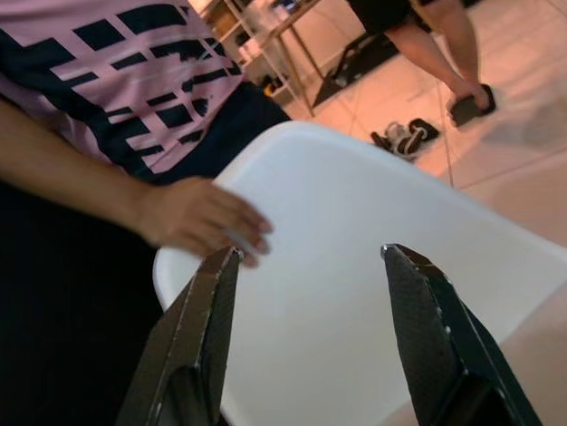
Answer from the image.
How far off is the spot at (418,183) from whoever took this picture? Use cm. 39.9 centimetres
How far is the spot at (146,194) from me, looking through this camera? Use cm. 45.0 centimetres
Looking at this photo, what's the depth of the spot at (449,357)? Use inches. 2.8 inches
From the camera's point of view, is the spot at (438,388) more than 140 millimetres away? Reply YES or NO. NO
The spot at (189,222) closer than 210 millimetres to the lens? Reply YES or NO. NO
